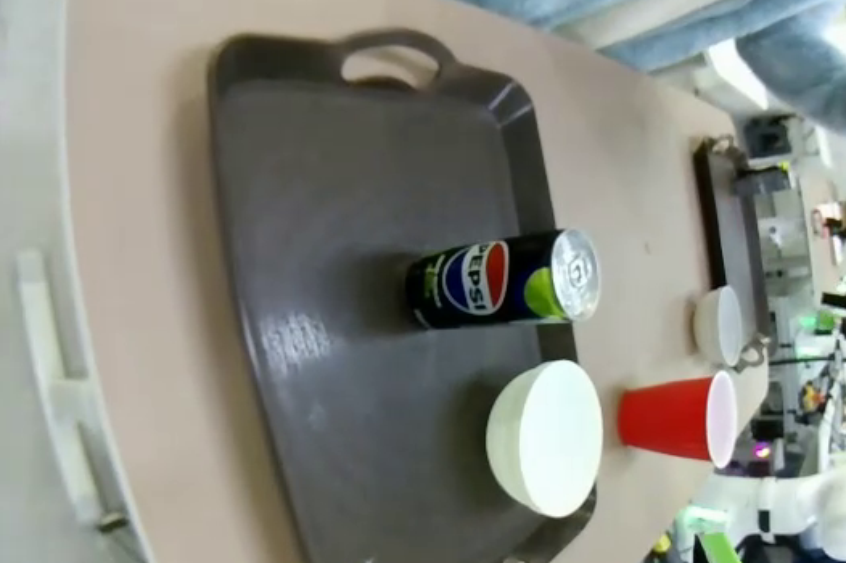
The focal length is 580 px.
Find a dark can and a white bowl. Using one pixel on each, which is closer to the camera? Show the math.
Dark can: pixel (541, 277), depth ≈ 29.7 cm
White bowl: pixel (546, 430), depth ≈ 39.7 cm
Compare the depths: 29.7 < 39.7
Answer: dark can
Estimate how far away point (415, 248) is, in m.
0.38
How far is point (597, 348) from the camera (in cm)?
58.1
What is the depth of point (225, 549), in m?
0.26
